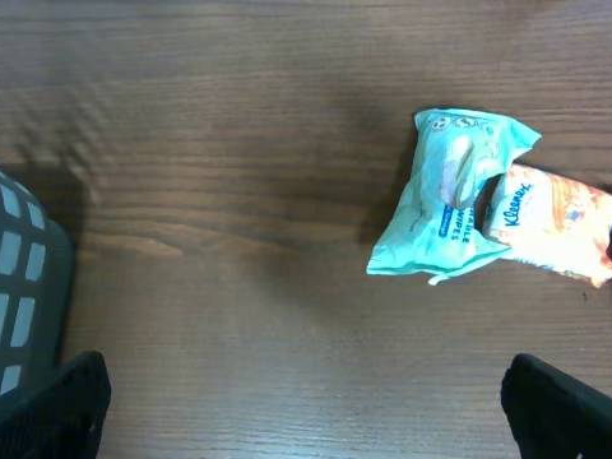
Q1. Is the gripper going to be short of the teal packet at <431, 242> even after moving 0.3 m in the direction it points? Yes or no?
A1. No.

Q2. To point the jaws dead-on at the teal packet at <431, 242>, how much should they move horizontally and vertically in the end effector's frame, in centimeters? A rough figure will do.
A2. 7 cm to the right, 3 cm down.

